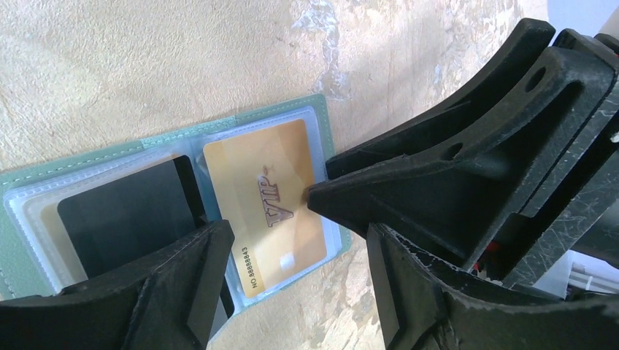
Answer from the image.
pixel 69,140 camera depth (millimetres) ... 119
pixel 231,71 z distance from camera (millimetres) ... 154
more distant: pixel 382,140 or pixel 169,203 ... pixel 382,140
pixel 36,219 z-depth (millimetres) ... 116
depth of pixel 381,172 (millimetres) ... 141
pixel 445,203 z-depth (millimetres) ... 134
